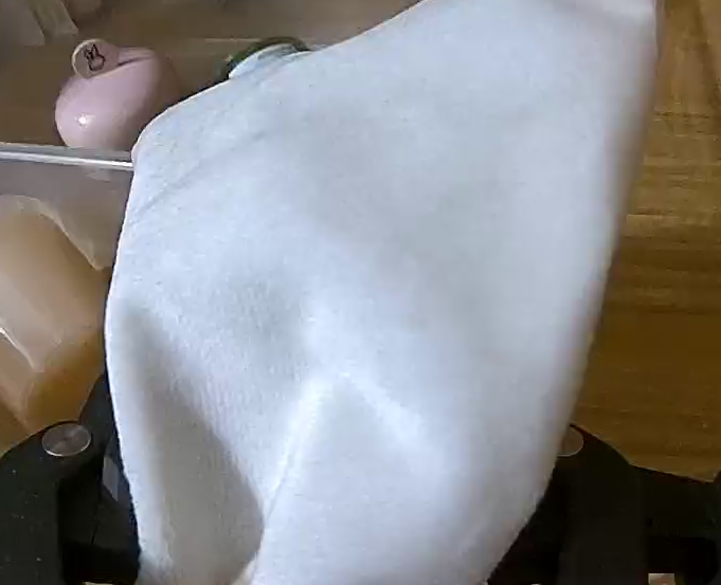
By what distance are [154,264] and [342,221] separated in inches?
0.94

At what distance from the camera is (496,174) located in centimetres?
7.6

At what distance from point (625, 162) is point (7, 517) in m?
0.087

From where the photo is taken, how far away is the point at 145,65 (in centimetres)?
25.4

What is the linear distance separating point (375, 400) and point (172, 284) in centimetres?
2.7

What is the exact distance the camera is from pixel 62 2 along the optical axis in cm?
28.9

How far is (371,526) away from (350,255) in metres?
0.031

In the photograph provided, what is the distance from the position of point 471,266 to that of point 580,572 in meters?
0.037

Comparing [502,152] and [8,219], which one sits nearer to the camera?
[502,152]

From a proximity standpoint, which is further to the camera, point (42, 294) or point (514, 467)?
point (42, 294)

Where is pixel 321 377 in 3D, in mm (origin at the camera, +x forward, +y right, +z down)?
(74, -4, 10)

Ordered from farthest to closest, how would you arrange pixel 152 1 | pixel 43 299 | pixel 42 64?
pixel 152 1, pixel 42 64, pixel 43 299

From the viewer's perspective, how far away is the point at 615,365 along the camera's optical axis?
196 millimetres

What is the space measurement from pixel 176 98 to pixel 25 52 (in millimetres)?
90

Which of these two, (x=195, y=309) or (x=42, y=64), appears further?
(x=42, y=64)

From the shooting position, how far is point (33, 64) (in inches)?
10.90

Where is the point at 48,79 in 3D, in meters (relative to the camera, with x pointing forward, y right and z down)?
(0.289, -0.157, -0.102)

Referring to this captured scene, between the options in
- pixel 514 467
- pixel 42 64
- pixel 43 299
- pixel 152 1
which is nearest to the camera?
pixel 514 467

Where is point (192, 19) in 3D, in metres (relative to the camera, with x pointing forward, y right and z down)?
(0.330, -0.093, -0.149)

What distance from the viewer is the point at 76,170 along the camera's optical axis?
0.187 m

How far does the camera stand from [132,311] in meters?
0.077

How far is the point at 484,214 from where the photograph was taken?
0.075 m

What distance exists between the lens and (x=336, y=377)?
74 millimetres
